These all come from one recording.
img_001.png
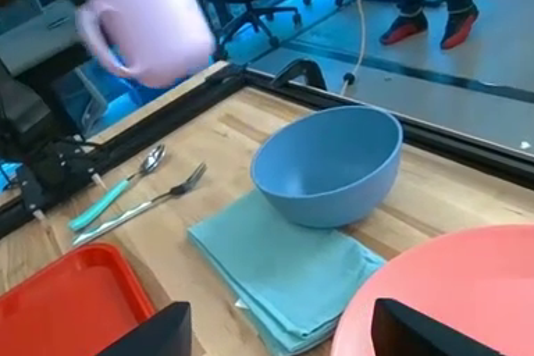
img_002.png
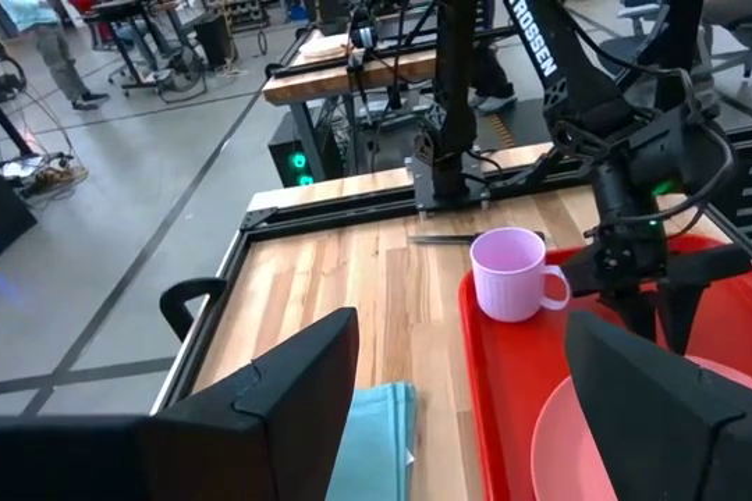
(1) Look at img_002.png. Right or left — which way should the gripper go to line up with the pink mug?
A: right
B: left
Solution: A
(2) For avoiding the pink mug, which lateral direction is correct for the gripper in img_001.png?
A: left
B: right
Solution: B
